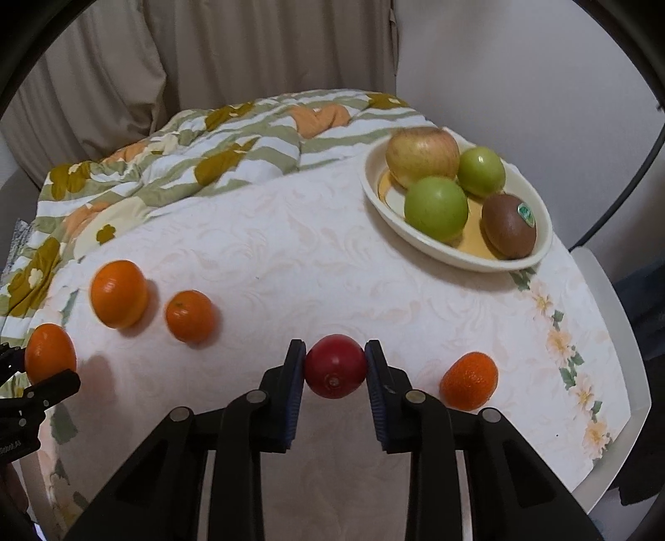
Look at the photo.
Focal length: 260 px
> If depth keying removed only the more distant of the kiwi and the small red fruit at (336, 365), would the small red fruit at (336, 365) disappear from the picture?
no
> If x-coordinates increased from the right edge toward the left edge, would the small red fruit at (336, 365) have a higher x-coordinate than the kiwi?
yes
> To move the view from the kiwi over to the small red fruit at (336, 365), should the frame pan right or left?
left
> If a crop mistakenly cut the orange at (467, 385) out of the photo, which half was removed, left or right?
right
